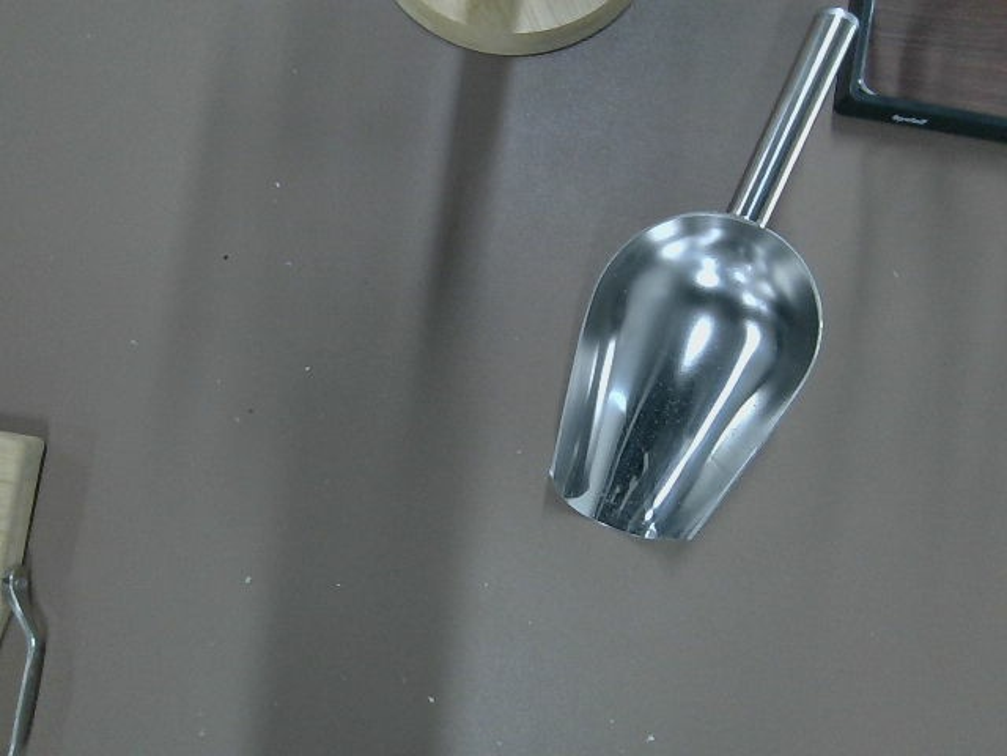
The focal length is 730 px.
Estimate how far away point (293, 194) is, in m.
0.359
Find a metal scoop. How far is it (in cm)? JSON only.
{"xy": [697, 347], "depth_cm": 31.9}
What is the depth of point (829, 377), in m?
0.348
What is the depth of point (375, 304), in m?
0.354
